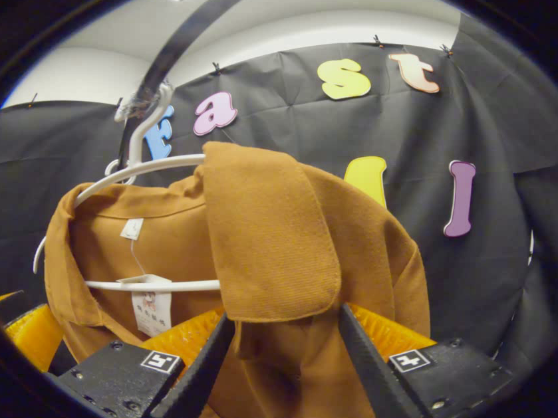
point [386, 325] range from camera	3.6 inches.
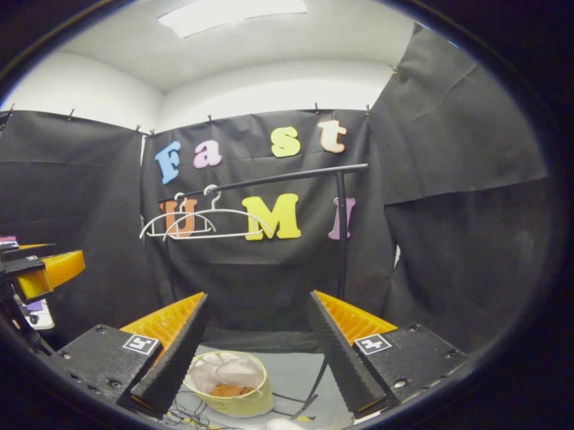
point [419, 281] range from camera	31.4 inches.
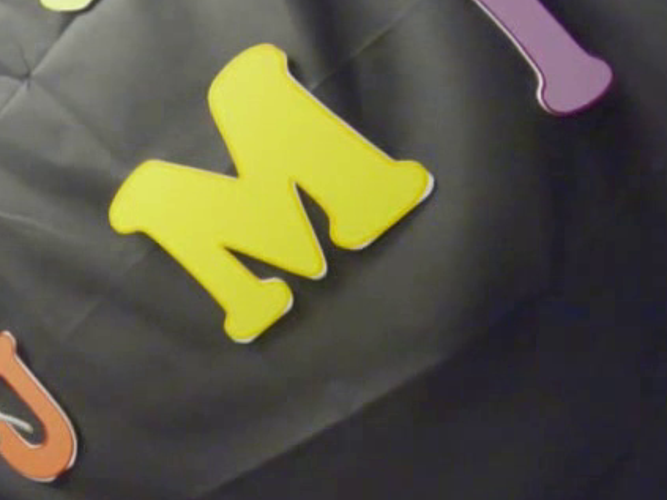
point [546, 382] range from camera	23.1 inches.
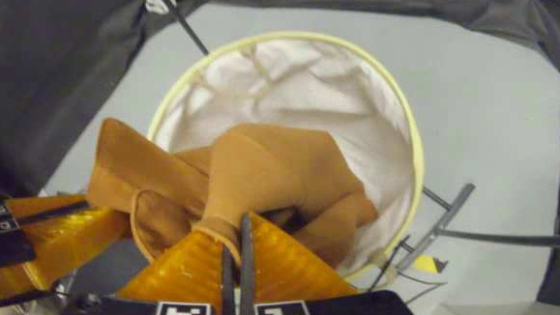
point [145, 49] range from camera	40.6 inches.
